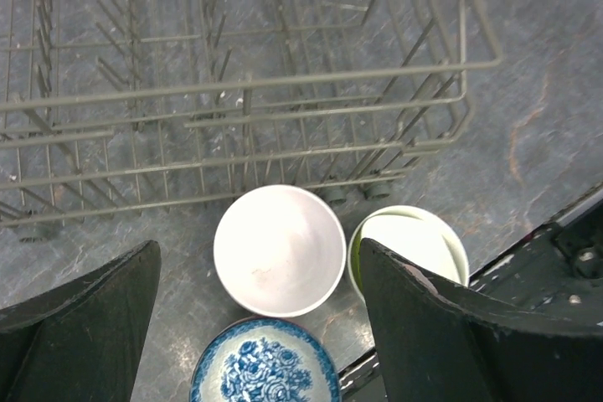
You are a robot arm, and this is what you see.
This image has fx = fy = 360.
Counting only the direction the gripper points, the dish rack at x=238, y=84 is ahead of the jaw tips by 9 cm.
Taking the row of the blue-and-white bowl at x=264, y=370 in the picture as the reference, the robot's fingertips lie above it.
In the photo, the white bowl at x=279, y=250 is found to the right of the gripper.
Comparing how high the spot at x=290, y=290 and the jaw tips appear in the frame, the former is lower.
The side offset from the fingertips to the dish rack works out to 1 cm to the left.
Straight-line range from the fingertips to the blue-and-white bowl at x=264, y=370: 22 cm.
